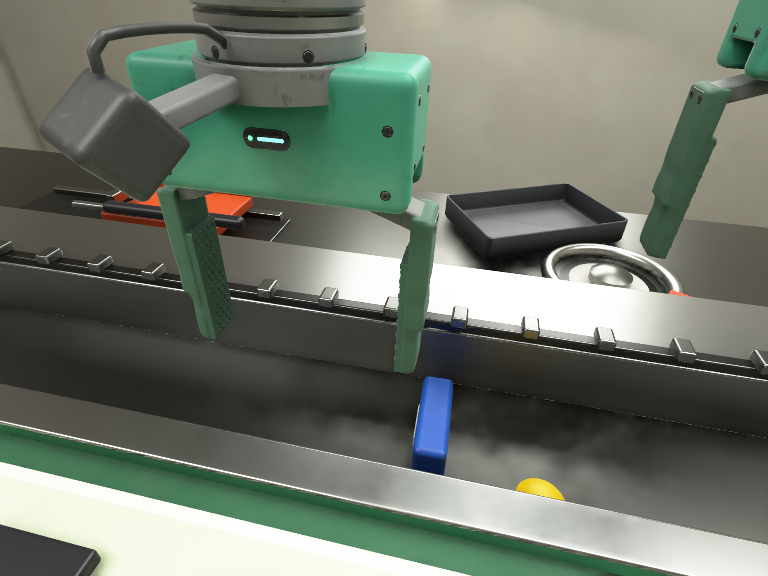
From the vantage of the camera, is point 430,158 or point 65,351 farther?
point 430,158

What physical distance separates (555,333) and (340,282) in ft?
0.538

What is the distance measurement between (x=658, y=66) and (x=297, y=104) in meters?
1.962

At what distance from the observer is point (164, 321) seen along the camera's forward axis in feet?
1.216

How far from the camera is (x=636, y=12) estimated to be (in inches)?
62.09

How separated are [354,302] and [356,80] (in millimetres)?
190

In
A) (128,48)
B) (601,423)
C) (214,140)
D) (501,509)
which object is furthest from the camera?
(128,48)

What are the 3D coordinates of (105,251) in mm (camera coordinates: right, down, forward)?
(-241, -32, 392)

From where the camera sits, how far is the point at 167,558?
0.667 ft

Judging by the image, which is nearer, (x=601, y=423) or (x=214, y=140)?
(x=214, y=140)

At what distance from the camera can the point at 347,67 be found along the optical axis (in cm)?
15.6

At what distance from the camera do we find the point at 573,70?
1.714 meters

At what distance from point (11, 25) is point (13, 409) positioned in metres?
2.696

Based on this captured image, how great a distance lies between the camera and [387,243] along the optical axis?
517 mm

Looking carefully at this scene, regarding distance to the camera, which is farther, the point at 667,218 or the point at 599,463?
the point at 599,463

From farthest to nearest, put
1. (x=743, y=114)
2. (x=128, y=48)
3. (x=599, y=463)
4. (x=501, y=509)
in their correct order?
(x=128, y=48), (x=743, y=114), (x=599, y=463), (x=501, y=509)

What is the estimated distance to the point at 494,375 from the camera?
326 mm

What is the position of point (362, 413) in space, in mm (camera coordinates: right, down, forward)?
(-15, 88, 316)

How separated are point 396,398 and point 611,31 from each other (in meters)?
1.825

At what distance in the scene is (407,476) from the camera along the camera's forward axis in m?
0.237

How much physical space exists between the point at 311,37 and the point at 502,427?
26.1cm

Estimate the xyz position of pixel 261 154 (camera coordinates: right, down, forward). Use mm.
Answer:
(-48, -52, 177)

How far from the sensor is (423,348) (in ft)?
1.071
